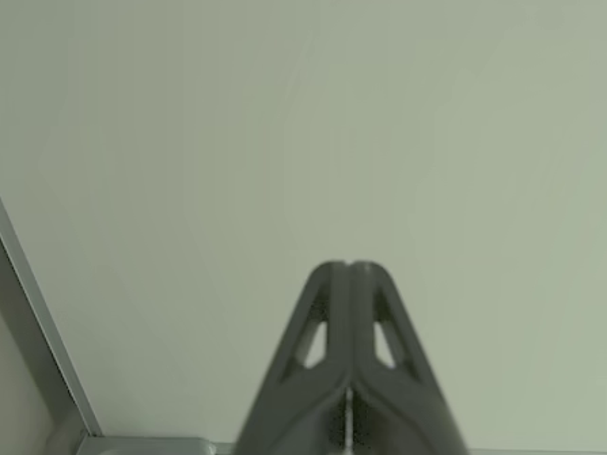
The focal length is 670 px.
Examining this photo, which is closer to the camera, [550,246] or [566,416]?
[550,246]

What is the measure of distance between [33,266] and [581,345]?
614mm

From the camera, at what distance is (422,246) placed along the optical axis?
671mm

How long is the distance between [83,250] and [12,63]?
8.26 inches

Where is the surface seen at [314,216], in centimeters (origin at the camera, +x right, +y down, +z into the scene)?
(1.2, -1.1, 66.8)

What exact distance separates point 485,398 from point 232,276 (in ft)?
1.101

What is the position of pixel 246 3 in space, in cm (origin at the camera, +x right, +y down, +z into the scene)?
(-4.6, -18.7, 56.0)

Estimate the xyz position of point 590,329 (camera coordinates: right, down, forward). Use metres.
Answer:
(0.310, 0.109, 0.699)

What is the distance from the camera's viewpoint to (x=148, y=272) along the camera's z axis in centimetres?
73.4

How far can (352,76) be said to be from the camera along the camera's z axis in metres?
0.583

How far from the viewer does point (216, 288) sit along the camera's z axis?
29.00 inches

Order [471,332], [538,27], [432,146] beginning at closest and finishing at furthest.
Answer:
[538,27], [432,146], [471,332]

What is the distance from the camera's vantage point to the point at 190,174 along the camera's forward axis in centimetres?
65.8

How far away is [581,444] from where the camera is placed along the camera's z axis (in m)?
0.804

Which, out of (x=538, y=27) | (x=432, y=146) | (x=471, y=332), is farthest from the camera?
(x=471, y=332)

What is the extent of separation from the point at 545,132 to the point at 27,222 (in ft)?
1.739

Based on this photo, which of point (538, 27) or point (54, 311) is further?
point (54, 311)

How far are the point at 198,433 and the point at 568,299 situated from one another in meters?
0.501

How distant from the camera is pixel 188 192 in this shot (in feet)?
2.202

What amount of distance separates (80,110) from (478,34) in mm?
368

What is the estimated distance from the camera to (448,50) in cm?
55.9

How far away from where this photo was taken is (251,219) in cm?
67.9

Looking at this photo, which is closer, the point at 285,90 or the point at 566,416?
the point at 285,90
